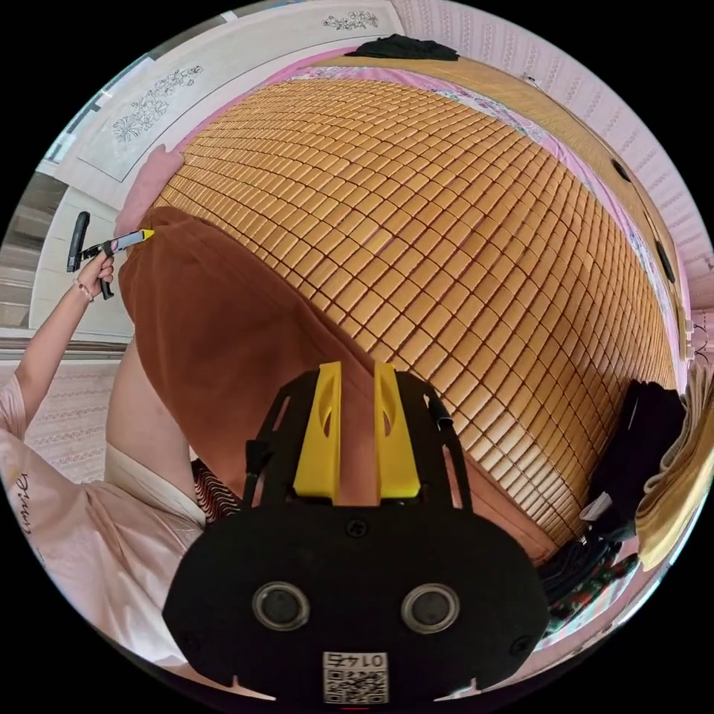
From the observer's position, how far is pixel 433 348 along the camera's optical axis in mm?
242

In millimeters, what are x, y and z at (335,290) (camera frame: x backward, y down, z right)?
(-255, -93, -31)

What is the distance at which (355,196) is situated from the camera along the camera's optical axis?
252 millimetres

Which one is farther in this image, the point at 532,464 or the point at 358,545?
the point at 532,464

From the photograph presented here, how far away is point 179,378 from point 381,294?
328 millimetres

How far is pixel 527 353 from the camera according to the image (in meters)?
0.223

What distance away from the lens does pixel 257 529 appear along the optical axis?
41 mm

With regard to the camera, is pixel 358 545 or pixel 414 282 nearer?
pixel 358 545

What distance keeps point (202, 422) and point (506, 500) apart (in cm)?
47.6

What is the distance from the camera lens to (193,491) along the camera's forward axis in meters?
0.298

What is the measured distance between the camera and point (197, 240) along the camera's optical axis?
234mm

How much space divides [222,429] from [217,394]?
0.173 ft

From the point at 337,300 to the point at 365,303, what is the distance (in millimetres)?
36

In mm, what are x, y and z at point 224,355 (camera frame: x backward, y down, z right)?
(-249, -10, -182)

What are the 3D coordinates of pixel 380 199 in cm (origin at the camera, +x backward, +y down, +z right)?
(-24.8, -23.8, 3.1)

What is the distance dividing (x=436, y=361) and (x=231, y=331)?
0.266m

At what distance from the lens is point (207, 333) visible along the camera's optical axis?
248 mm

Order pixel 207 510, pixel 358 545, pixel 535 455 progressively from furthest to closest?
pixel 207 510 → pixel 535 455 → pixel 358 545

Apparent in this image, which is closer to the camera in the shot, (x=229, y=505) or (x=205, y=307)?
(x=205, y=307)

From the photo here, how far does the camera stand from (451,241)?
241mm

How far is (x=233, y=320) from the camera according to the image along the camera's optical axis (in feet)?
0.795

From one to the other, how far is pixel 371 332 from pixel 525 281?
0.769 ft

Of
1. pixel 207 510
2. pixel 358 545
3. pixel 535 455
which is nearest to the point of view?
pixel 358 545
